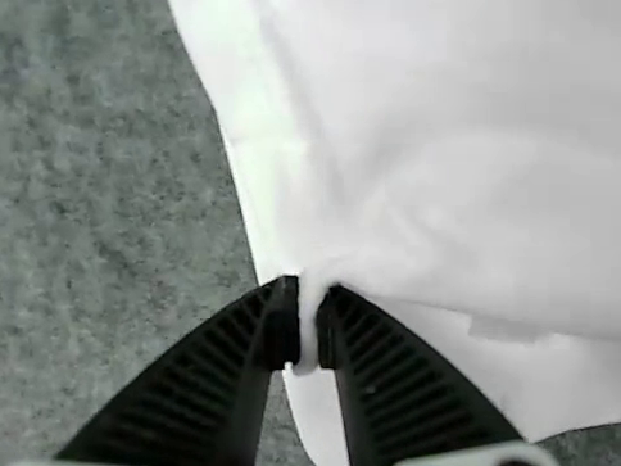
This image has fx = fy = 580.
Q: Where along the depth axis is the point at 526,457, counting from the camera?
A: Seen from the camera, the point at 526,457 lies at a depth of 7.8cm.
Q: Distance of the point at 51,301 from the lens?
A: Along the camera's viewing axis, the point at 51,301 is 15.8cm out.
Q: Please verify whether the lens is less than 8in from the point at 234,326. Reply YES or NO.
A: YES
